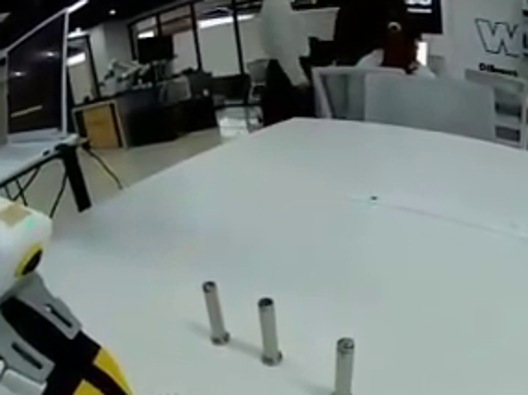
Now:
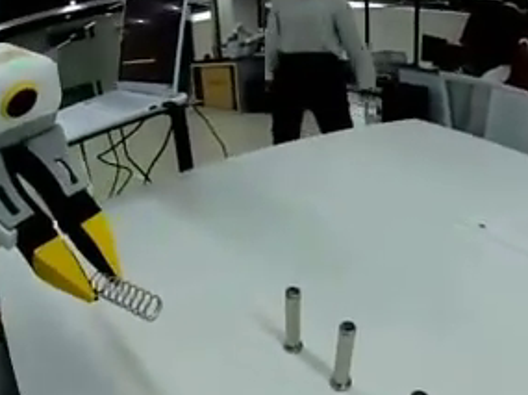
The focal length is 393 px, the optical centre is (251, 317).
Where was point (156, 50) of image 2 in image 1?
[41, 97]
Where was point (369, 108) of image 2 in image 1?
[250, 118]
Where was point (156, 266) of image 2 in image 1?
[78, 298]
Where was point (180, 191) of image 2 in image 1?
[85, 229]
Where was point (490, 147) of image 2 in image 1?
[373, 128]
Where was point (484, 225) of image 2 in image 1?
[377, 197]
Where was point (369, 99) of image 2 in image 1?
[248, 109]
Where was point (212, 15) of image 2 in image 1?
[86, 56]
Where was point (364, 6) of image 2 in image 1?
[233, 20]
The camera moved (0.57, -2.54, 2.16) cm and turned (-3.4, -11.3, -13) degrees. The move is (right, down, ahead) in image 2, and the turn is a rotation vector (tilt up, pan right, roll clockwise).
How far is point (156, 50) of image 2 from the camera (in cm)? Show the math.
In image 1: (41, 97)
Lens distortion: too large to triangulate
Depth by eye ≈ 58.5 cm
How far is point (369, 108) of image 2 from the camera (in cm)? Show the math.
In image 1: (250, 118)
Lens distortion: too large to triangulate
Depth by eye ≈ 421.3 cm
